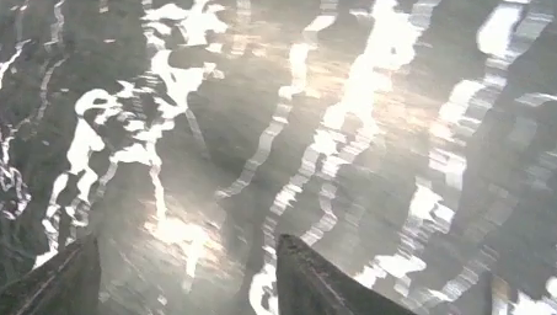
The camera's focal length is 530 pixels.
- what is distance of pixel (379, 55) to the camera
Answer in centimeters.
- It's about 31 centimeters away.
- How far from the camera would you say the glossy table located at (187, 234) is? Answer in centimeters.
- Its depth is about 31 centimeters.
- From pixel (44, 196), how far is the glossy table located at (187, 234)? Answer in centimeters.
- Straight line: 9 centimeters.
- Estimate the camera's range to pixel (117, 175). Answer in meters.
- 0.31 meters.
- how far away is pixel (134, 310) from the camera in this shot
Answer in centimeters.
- 31 centimeters.
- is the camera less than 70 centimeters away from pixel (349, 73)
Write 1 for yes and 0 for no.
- 1
